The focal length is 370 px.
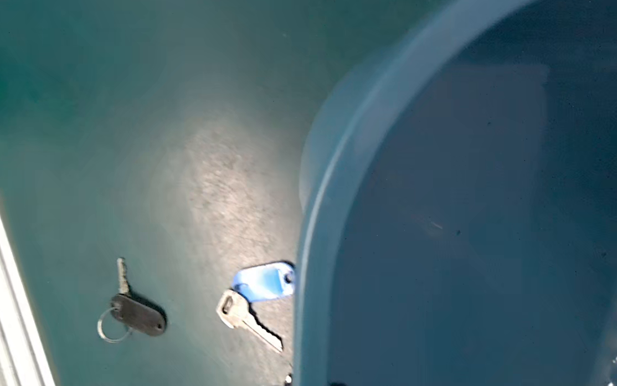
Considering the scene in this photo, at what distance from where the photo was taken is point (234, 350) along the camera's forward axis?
0.261 meters

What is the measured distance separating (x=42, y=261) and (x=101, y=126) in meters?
0.126

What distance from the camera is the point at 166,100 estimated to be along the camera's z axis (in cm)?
27.1

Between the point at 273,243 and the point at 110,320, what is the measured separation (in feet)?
0.518

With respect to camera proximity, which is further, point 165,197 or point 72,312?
point 72,312

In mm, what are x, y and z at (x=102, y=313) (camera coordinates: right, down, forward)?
(-170, 92, 294)

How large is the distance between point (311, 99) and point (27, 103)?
25.4cm

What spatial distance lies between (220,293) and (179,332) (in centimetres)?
4.8

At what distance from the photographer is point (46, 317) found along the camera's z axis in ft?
1.024

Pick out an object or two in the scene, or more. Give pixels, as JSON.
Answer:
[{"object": "storage box", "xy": [339, 161]}]

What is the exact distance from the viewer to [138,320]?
0.279 m

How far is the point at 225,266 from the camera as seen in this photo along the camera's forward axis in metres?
0.262

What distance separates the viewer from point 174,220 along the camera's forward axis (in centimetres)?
27.2

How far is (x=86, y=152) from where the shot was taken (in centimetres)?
29.3

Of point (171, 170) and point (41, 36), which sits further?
point (41, 36)

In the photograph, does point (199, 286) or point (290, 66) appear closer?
point (290, 66)

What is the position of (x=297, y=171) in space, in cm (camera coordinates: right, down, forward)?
(-0.8, -1.3, 24.5)

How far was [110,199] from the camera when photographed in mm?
288
